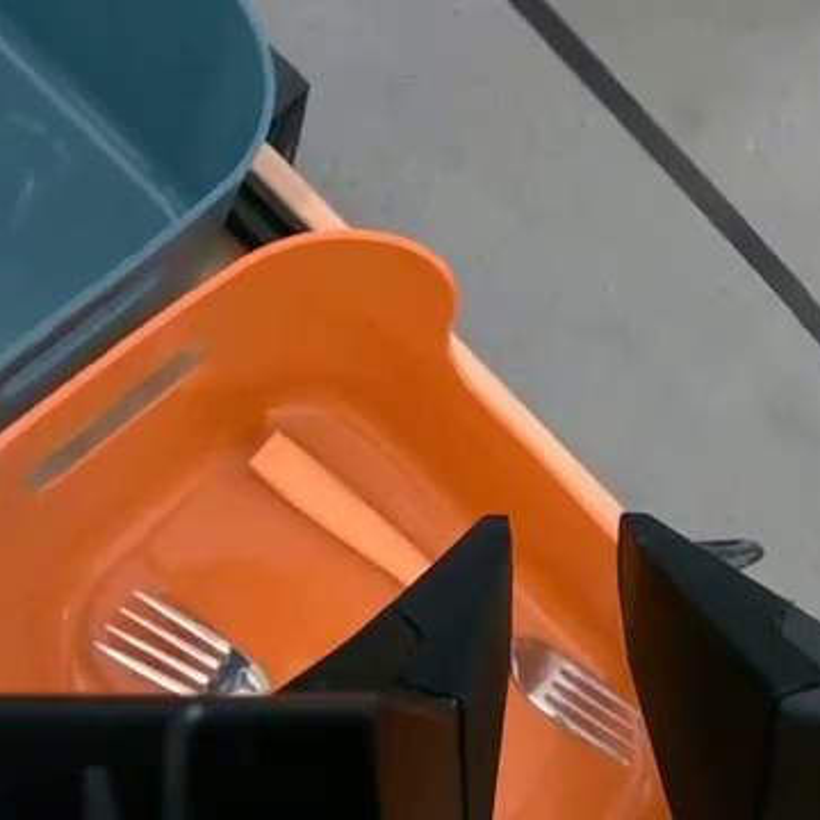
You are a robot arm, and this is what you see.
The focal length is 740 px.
Which side edge of the image is the orange bin at (110,502) not close to, left or right? -> Right
Would rotating the camera to the right push the blue bin at (80,105) further from the centre of view? -> Yes
Sorting detections by x descending, would the orange bin at (110,502) come after or before an object sitting exactly at the image centre? -> After
